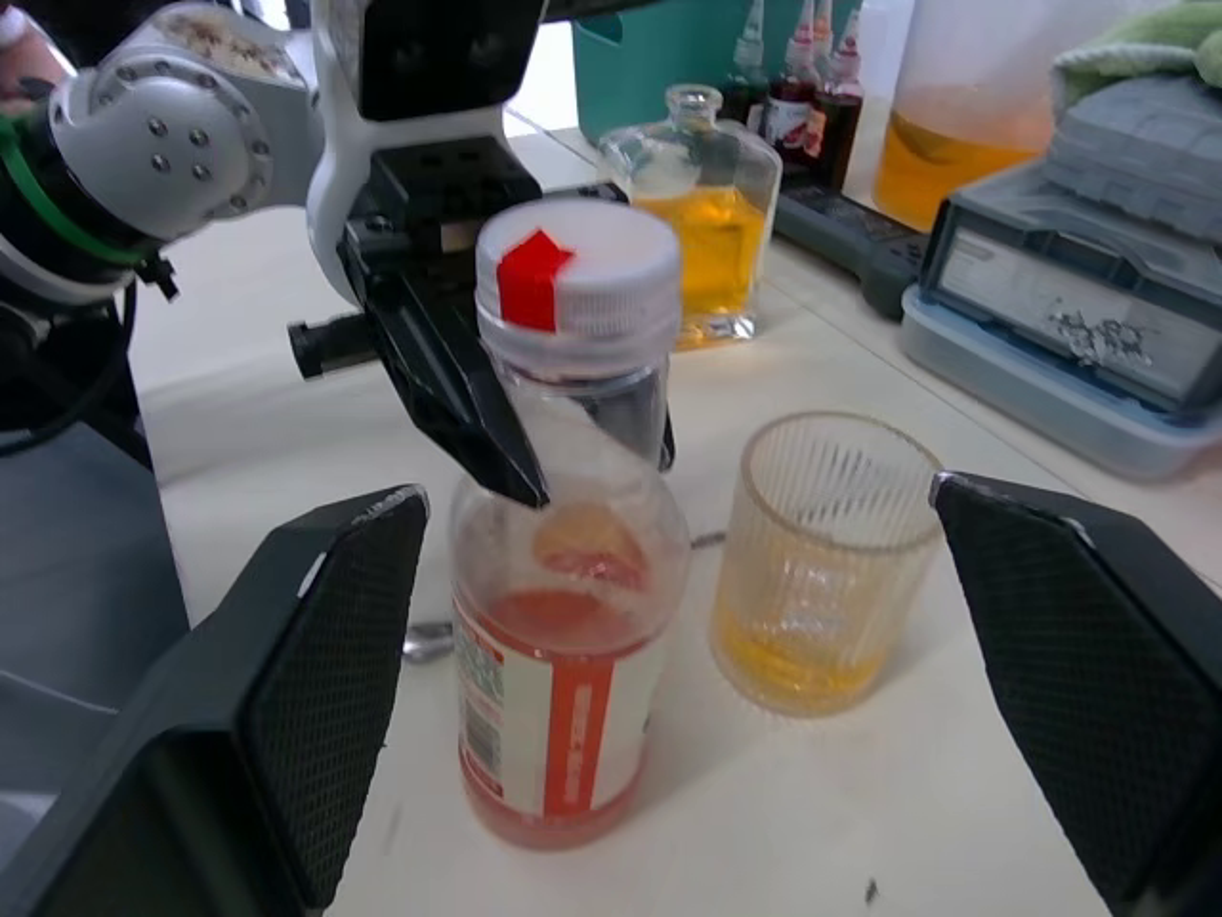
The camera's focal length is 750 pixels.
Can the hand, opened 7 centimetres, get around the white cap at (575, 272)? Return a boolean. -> true
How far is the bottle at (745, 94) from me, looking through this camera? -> 57.9 centimetres
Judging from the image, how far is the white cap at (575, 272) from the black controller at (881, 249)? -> 41.1 centimetres
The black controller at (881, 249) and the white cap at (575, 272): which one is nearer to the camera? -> the white cap
